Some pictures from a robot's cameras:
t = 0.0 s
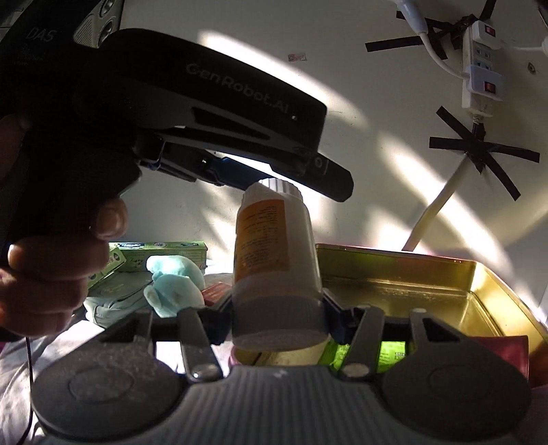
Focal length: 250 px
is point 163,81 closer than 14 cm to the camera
yes
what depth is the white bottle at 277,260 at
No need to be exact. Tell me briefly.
Around 11 cm.
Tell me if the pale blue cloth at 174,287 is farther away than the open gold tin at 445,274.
no
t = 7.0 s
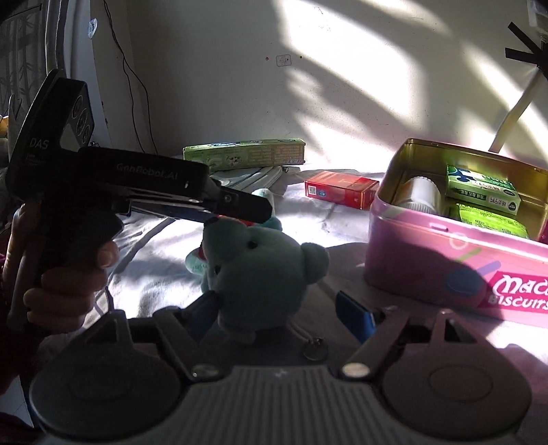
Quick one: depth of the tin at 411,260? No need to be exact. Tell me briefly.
Depth: 17 cm.
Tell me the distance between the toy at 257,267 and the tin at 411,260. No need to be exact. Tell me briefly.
Looks like 11 cm.
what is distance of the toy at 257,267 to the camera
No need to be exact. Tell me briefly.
Somewhere near 14 cm.
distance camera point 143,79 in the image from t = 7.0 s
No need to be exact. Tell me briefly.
65 cm, roughly.
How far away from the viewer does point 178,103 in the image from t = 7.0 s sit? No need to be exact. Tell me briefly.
63 cm.
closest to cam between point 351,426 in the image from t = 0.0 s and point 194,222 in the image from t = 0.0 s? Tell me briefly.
Closer: point 351,426 in the image from t = 0.0 s
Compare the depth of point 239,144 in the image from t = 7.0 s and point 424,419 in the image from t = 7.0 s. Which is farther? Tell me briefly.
Point 239,144 in the image from t = 7.0 s sits farther back.
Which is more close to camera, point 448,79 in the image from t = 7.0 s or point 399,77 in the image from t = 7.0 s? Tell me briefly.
The nearer one is point 448,79 in the image from t = 7.0 s.
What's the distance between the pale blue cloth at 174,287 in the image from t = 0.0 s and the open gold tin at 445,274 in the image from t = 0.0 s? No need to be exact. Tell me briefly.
About 42 cm apart.
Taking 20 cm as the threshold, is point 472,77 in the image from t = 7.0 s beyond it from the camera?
yes
